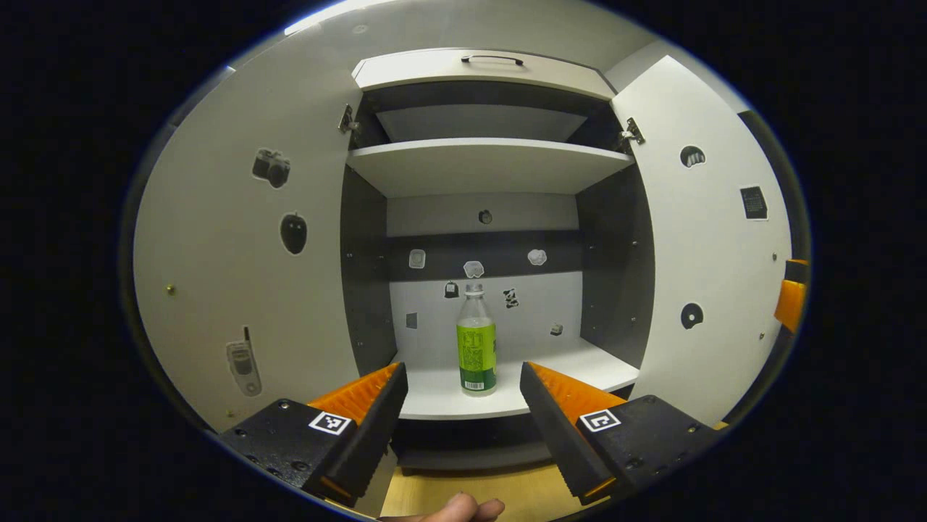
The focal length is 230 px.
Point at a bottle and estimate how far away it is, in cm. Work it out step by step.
Location: (474, 321)
Edges: (458, 339), (495, 339)
Size in pixels = 495 − 458 = 37 px
Real size ≈ 5.4 cm
Depth = focal length × real size ÷ size in pixels = 230 × 5.4 ÷ 37 = 33.6 cm
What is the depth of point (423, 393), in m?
0.340
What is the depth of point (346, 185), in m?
0.298
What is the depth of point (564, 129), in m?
0.444
